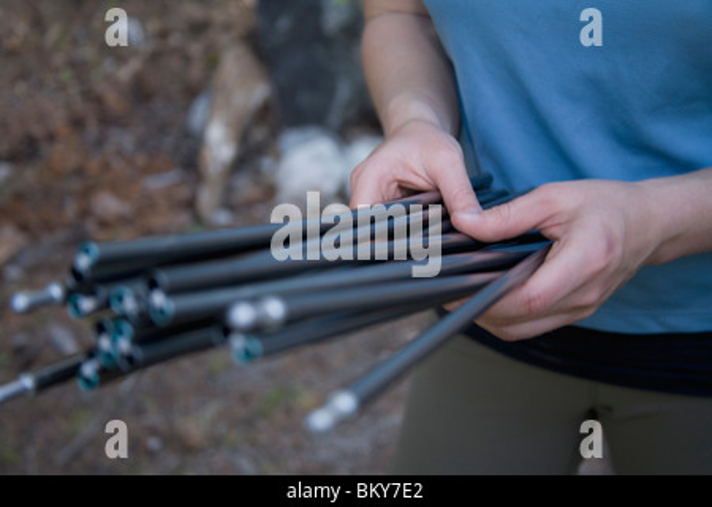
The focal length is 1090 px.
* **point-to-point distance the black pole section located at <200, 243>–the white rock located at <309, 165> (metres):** 1.5
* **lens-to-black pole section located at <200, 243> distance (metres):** 0.8
